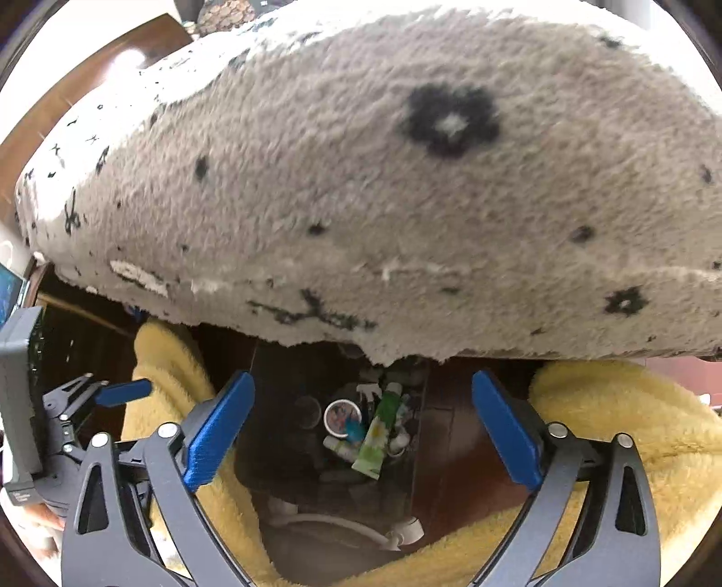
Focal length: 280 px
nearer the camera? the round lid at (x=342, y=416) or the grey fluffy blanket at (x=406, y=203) The grey fluffy blanket.
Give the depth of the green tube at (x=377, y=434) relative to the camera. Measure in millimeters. 392 mm.
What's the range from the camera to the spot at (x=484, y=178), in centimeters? 7.5 cm.
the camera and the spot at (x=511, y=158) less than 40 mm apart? No.
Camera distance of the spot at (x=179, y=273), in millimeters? 179 mm.
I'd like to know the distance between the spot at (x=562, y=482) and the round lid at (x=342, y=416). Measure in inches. 16.9 in.
